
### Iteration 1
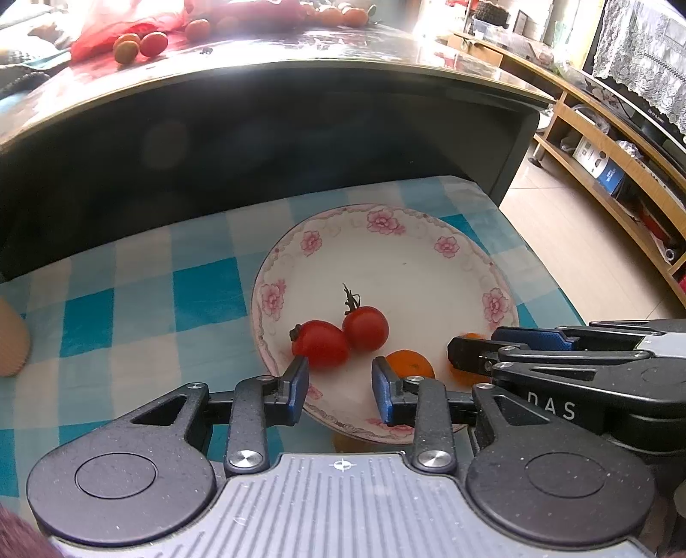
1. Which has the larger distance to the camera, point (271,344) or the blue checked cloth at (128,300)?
blue checked cloth at (128,300)
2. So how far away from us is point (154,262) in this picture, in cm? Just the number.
24.2
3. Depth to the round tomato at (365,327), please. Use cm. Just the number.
19.8

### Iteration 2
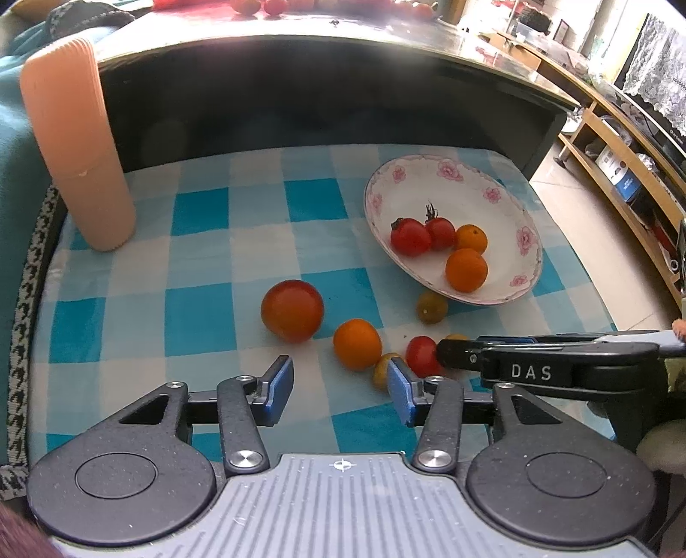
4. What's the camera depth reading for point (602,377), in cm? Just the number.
8.7
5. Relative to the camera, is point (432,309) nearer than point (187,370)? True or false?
False.

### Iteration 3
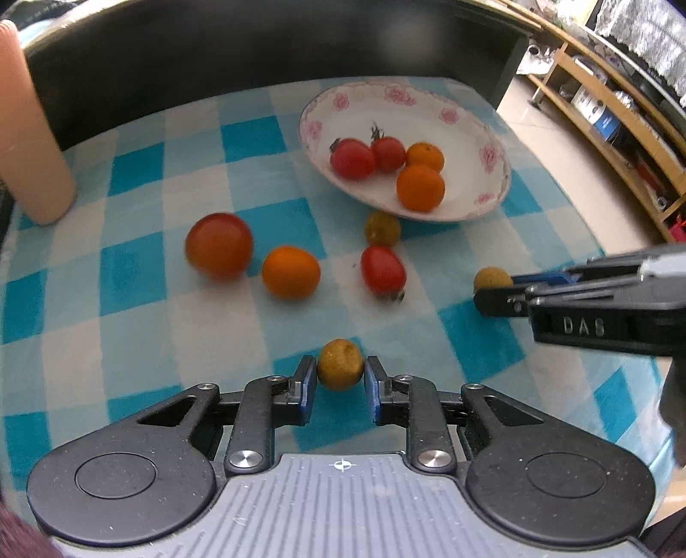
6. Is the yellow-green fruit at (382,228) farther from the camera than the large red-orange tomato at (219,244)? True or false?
True.
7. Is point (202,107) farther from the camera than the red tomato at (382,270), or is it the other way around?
point (202,107)
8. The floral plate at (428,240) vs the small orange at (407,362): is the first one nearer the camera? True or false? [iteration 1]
False.

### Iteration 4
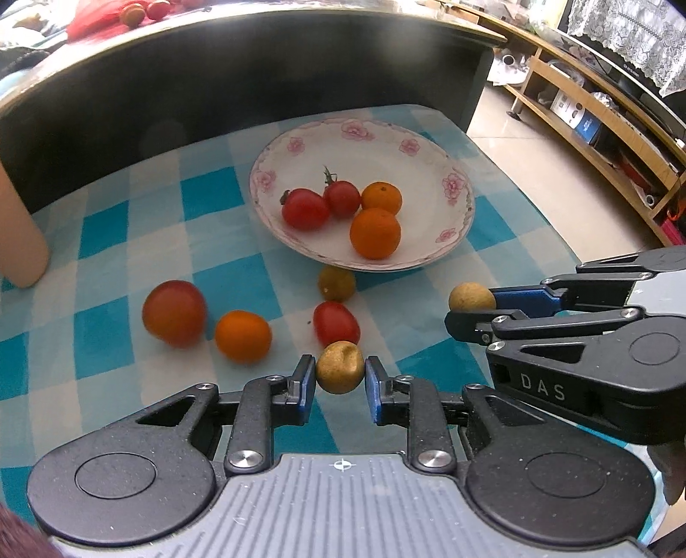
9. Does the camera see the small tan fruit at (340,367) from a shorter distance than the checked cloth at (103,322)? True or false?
True.
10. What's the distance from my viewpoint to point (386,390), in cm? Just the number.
11.0
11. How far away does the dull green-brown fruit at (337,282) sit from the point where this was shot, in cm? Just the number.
21.3
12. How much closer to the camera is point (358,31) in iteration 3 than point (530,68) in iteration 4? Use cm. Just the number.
62.4
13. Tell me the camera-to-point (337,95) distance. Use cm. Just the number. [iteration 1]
21.6
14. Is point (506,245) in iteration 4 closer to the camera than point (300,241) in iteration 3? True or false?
False.
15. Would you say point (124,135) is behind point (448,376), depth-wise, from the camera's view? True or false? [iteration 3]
True.
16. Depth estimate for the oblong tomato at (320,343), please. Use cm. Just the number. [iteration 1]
18.6
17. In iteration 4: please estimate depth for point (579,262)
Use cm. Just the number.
27.1
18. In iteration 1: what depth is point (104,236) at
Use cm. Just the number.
23.6
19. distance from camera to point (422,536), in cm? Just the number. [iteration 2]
4.0
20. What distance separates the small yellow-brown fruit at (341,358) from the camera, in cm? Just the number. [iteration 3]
14.3
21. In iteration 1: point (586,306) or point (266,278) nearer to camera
point (266,278)
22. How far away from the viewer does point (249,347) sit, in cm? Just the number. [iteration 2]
22.3
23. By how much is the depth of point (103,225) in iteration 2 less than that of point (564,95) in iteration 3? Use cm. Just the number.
69.7
